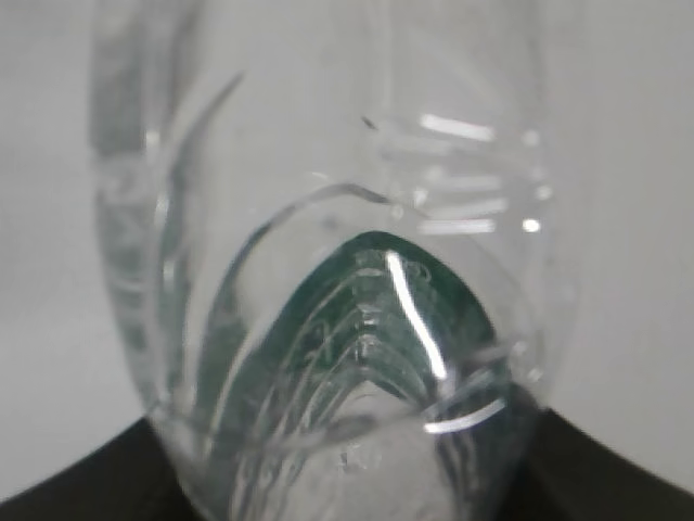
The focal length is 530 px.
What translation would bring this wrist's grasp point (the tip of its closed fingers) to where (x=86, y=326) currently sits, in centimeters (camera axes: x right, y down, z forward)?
(-13.6, 1.9, 15.9)

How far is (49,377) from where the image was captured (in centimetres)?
26.7

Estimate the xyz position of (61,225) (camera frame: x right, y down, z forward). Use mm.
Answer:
(-133, -7, 248)

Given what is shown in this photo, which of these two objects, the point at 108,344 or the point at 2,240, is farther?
the point at 108,344

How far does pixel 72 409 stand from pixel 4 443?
39 mm

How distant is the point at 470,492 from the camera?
3.92 inches

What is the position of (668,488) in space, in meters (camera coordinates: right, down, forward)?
(0.038, 0.030, 0.064)

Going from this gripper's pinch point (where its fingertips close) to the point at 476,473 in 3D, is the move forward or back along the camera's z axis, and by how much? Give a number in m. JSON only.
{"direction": "back", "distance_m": 0.026}

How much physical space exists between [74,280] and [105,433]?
11.3cm

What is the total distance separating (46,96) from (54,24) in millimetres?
29

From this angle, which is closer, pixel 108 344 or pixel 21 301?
pixel 21 301

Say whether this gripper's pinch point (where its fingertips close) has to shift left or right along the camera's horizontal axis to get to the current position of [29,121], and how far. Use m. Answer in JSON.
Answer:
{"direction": "left", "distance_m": 0.129}

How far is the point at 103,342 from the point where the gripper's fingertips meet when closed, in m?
0.223

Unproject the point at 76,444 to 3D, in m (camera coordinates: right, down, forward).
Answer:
(-0.152, 0.113, 0.299)

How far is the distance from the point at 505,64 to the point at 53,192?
0.292m

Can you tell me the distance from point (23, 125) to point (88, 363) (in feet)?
0.442

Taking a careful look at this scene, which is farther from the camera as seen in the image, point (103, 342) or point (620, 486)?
point (103, 342)

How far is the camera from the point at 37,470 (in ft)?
0.906

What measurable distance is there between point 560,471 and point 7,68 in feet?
0.745

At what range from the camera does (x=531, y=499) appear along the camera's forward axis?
66mm

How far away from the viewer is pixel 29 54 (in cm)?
21.0

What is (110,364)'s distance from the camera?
306 mm

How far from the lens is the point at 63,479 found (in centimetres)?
6.8

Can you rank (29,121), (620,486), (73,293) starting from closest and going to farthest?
(620,486), (29,121), (73,293)

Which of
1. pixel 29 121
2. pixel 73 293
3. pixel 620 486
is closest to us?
pixel 620 486

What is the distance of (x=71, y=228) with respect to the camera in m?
0.254

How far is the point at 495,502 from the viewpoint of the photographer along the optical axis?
0.083 m
